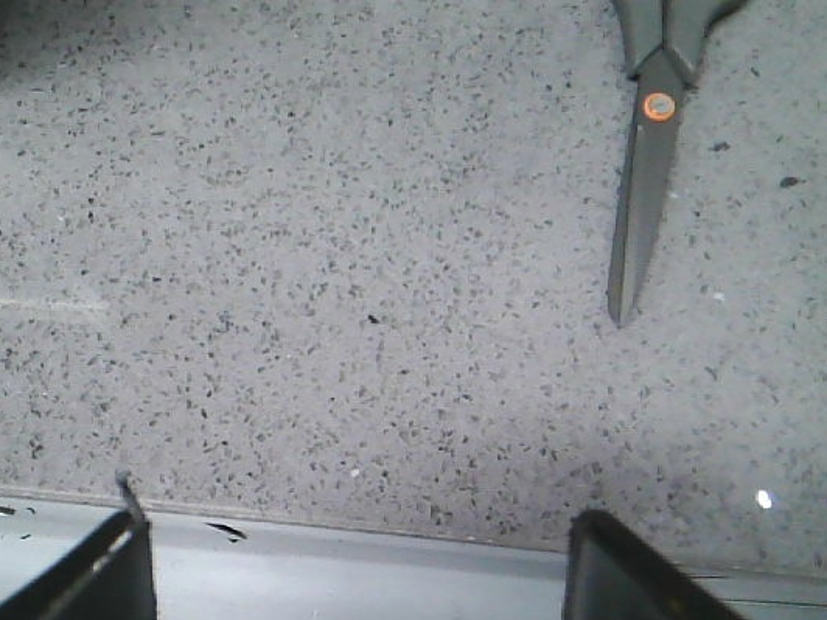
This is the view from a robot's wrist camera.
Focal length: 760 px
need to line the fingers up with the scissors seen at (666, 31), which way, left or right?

Right

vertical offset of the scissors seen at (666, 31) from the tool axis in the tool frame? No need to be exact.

8 centimetres up

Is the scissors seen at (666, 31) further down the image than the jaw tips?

No

